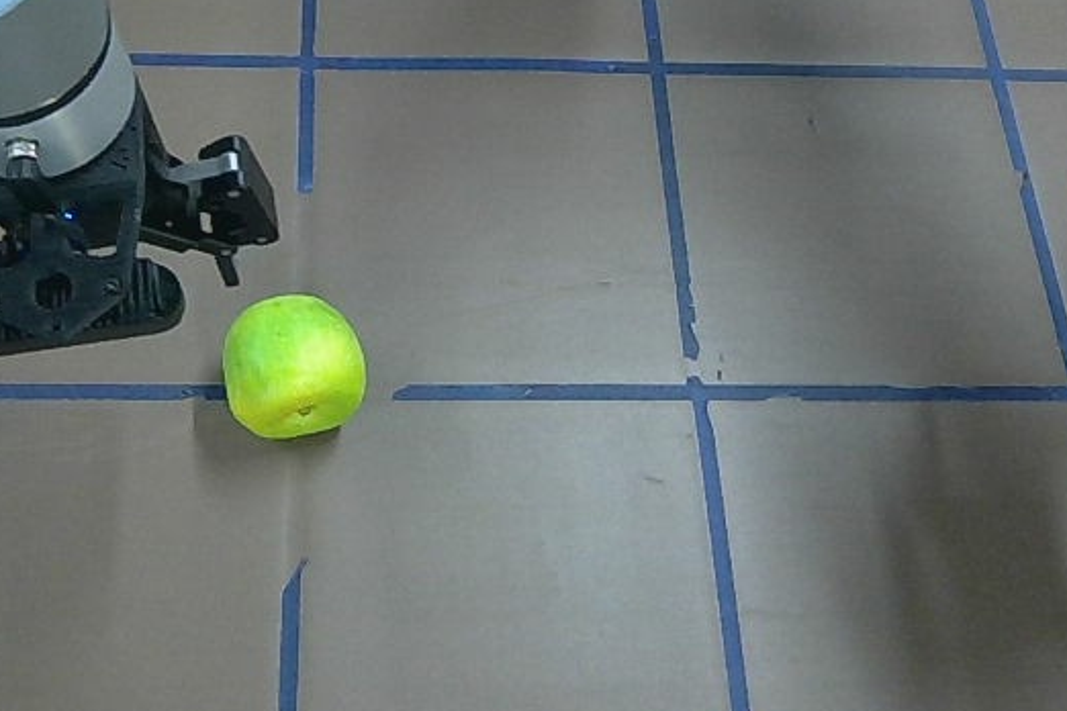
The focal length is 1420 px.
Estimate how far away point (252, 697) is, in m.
0.768
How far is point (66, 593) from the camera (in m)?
0.788
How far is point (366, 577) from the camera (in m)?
0.801
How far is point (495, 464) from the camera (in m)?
0.835
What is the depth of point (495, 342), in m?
0.873
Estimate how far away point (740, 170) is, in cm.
94.4
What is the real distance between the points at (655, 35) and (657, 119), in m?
0.067
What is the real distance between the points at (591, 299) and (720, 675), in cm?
23.4
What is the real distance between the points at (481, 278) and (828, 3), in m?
0.340
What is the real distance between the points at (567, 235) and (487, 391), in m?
0.118
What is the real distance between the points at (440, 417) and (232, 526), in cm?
13.7
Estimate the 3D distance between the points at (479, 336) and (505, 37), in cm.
22.8
